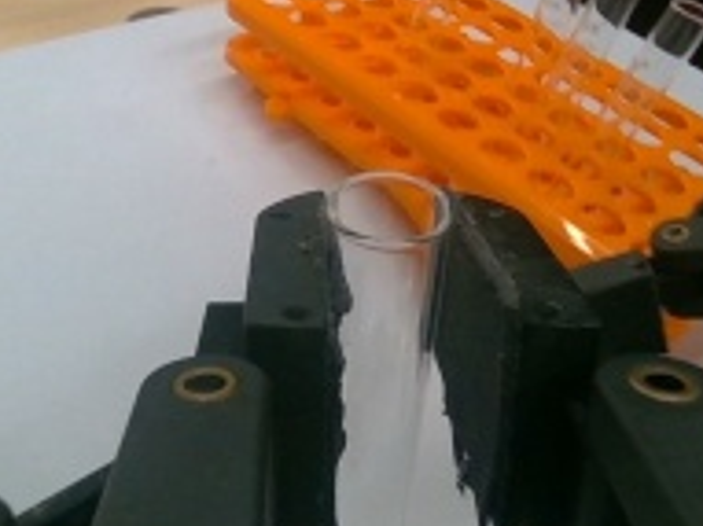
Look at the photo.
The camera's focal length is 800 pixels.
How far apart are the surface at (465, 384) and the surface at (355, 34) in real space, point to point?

It's about 280 millimeters.

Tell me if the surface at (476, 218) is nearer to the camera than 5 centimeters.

no

